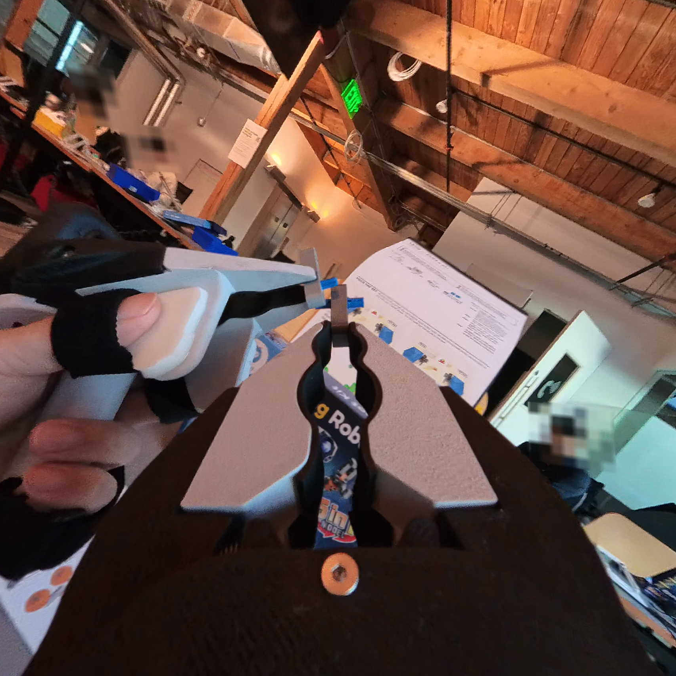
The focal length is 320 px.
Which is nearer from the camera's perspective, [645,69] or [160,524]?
[160,524]

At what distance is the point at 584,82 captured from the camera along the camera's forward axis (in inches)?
97.51

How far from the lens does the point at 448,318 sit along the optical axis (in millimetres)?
515

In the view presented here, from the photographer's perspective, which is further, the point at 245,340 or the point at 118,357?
the point at 245,340

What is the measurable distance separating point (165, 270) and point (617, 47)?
350.0 cm

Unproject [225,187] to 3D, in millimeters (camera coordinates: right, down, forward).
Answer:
(-1181, -1578, 3476)

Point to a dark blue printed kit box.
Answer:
[337, 465]

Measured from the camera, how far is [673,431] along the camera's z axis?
10.410 feet

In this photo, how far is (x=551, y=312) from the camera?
13.460 feet

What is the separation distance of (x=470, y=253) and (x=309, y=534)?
4.754m

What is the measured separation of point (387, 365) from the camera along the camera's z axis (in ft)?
0.340

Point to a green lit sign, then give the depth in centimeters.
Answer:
(351, 96), 385.7 centimeters

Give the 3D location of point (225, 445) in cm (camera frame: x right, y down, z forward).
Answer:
(-2.7, 2.6, 7.6)

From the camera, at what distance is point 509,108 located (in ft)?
10.680

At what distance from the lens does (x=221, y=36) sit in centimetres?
394.6

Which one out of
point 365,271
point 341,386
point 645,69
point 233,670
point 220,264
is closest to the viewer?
point 233,670

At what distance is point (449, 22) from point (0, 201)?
11.866ft

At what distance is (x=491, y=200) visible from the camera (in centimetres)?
445.1

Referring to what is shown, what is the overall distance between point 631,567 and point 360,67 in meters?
4.950
